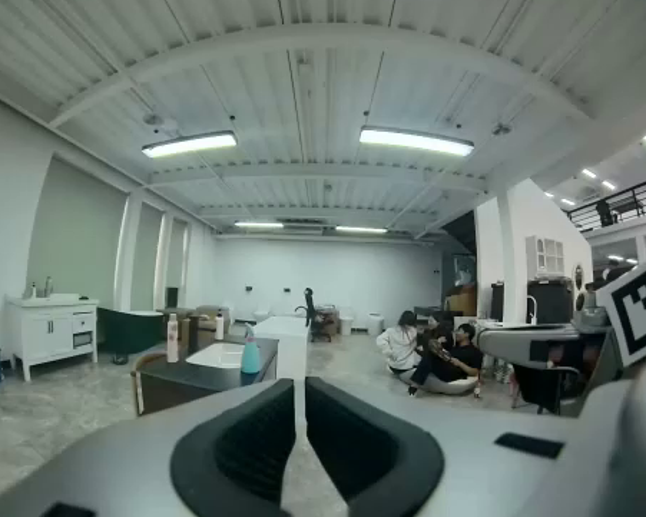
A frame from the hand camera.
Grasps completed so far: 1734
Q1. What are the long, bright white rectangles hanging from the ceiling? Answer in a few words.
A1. Ceiling light fixtures

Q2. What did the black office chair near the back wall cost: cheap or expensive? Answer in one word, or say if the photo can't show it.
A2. Unknown

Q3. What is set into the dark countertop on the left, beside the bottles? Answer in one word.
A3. Sink

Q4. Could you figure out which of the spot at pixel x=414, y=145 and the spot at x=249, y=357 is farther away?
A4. The spot at pixel x=414, y=145.

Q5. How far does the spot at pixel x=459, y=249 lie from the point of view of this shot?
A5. 5.25 m.

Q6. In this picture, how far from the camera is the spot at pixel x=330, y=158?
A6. 2.78 m.

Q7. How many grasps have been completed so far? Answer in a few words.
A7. 1734 grasps

